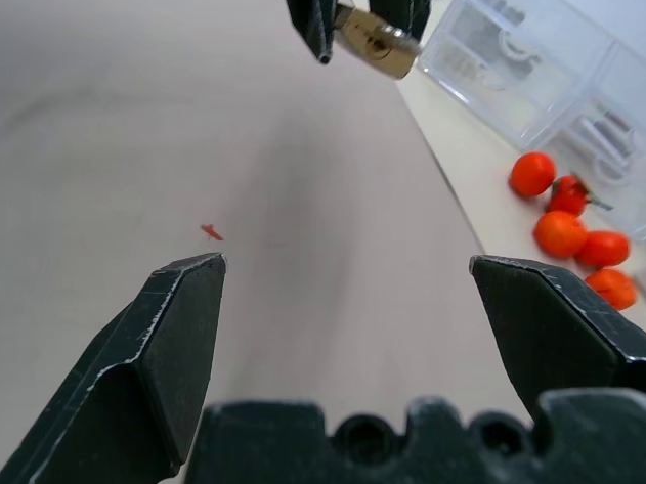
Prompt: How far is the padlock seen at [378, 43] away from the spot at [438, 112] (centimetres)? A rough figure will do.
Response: Straight line: 35 cm.

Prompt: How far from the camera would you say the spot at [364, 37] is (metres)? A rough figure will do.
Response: Around 0.12 m.

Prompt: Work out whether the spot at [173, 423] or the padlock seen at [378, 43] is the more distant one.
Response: The more distant is the padlock seen at [378, 43].

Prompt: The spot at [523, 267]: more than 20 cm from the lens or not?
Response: No

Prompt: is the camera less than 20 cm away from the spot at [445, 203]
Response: No

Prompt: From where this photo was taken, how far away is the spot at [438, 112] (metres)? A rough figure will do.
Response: It's about 0.43 m away.

